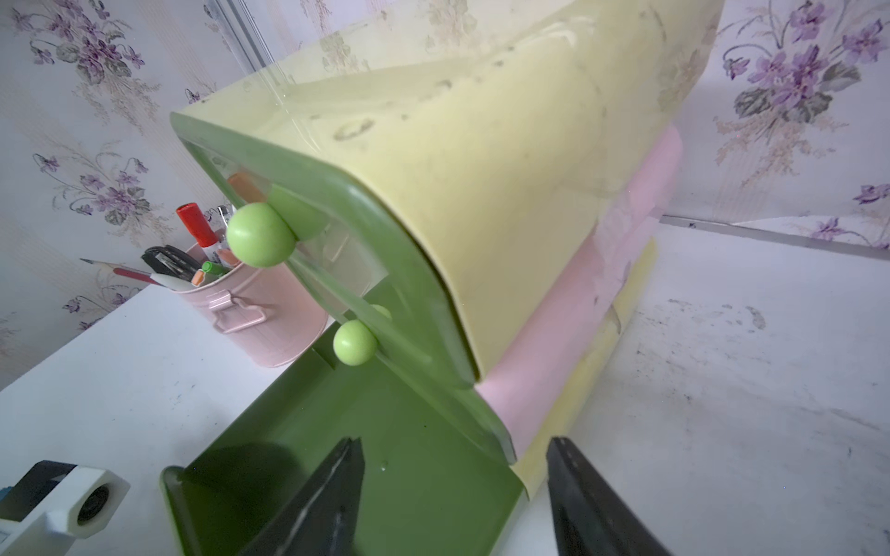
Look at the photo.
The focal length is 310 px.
For the TCP to reach the round knob at column 261, row 238, what translation is needed in the TCP frame?
(a) right 7 cm, down 5 cm, forward 5 cm (b) left 7 cm, up 5 cm, forward 5 cm (c) left 7 cm, down 5 cm, forward 5 cm (d) right 7 cm, up 5 cm, forward 5 cm
Answer: b
